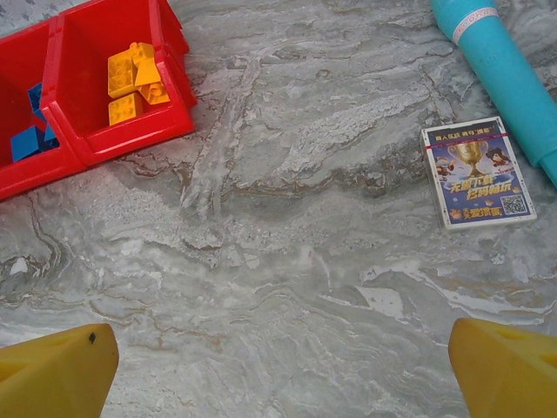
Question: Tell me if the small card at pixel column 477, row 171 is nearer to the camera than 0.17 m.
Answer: No.

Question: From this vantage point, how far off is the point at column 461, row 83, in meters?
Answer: 0.309 m.

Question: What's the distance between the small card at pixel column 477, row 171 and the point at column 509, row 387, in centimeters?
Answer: 22.1 cm.

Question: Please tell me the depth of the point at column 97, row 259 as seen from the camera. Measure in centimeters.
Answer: 33.1 cm.

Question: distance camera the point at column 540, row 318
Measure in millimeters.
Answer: 225 mm.

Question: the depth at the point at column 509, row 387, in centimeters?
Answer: 7.0 cm.

